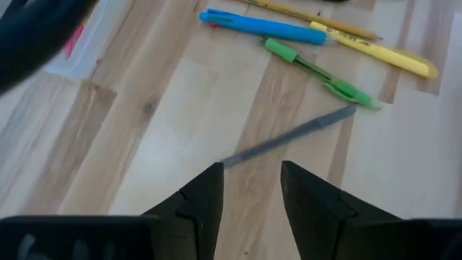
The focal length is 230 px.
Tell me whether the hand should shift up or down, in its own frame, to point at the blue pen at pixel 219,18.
up
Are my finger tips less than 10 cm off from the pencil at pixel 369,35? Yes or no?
no
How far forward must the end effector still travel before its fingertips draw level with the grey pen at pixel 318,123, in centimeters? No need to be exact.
about 12 cm
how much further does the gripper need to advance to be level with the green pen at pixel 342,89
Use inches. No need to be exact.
about 5 in
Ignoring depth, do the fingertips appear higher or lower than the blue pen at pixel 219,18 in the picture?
lower
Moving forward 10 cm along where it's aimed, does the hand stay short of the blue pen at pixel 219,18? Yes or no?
yes
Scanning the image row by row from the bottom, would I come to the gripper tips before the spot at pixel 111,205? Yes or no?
no
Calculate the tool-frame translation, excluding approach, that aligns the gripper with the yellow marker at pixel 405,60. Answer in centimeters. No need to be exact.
right: 17 cm; up: 4 cm
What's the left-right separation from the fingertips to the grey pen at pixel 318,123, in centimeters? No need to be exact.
right: 7 cm
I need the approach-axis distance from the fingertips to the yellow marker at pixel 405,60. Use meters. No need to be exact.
about 0.15 m
